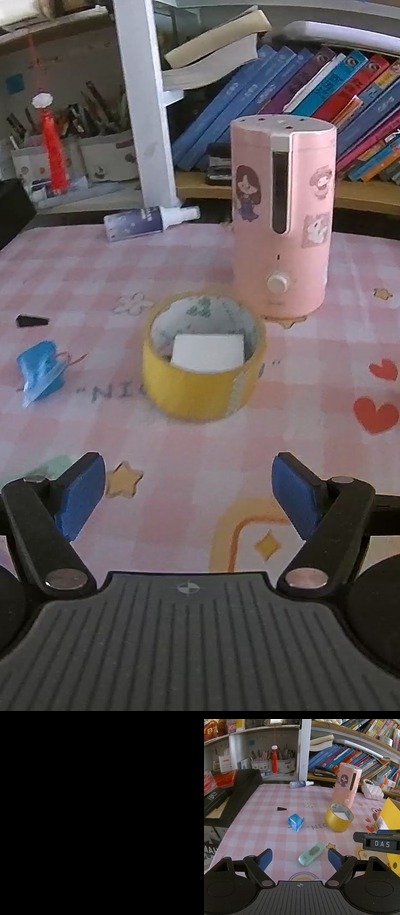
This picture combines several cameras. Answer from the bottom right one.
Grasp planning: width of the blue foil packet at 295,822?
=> 4.4 centimeters or so.
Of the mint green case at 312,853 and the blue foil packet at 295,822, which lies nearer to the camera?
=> The mint green case.
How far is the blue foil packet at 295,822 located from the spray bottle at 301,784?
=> roughly 26.0 centimeters
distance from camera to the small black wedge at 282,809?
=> Close to 37.2 centimeters.
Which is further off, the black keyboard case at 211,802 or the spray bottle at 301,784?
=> I think the spray bottle.
